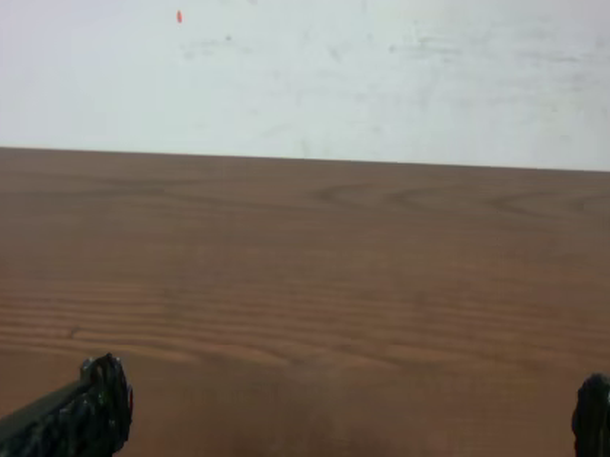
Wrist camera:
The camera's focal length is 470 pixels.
> Determine whether pixel (217, 85) or pixel (526, 328) is closer to the camera.
pixel (526, 328)
> Tell me: pixel (596, 424) or pixel (357, 357), which is nearer the camera?
pixel (596, 424)
> distance pixel (337, 88) and pixel (203, 181)
Answer in cm. Leave out the unit.
19.4
> So how far away from us is pixel (203, 181) in this picture? Answer in cm. Leave out the unit.
57.1
> Estimate depth: pixel (420, 418). Answer in cm. Leave out the unit.
28.3
> Compute the depth of pixel (337, 88) in camera coordinates. Answer in cm. Leave out the unit.
57.0
